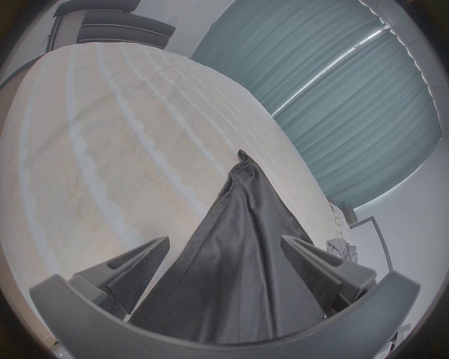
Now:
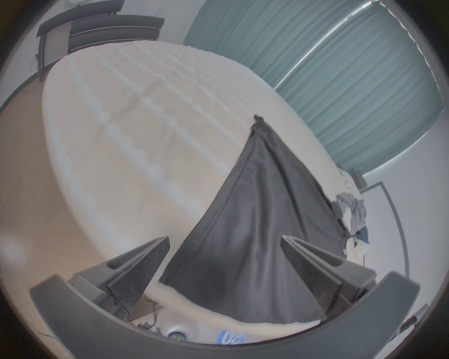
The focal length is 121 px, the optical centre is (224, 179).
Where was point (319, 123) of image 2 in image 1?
[314, 154]
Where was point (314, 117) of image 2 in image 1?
[310, 146]
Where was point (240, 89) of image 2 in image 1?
[230, 112]
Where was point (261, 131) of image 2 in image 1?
[243, 176]
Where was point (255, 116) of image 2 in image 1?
[240, 152]
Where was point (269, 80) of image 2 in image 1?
[267, 105]
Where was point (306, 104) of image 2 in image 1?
[303, 133]
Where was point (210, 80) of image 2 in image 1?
[191, 97]
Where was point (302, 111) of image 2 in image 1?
[298, 141]
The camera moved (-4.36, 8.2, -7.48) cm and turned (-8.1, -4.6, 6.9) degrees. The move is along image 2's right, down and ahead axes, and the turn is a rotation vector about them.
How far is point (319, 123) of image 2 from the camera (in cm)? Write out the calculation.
Match in image 1: (314, 154)
Lens distortion: too large to triangulate
Depth by eye ~ 117.0 cm
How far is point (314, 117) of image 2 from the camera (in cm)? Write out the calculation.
Match in image 1: (310, 146)
Lens distortion: too large to triangulate
Depth by eye ~ 115.8 cm
